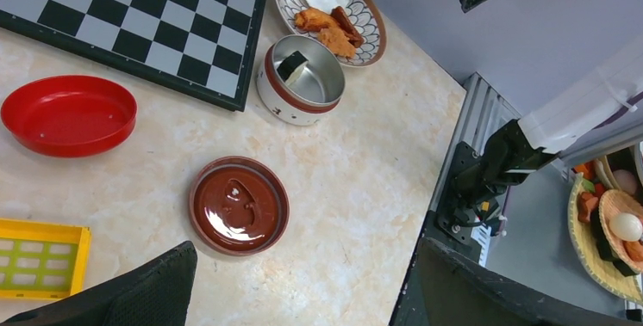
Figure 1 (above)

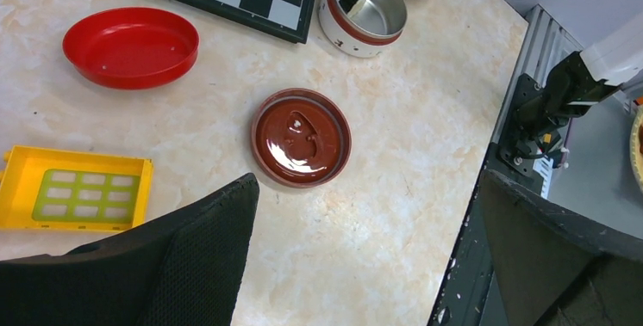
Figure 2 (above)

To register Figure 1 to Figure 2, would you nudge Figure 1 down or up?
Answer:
Up.
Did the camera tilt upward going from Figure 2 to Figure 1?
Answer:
Yes.
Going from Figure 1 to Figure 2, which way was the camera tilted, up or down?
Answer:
Down.
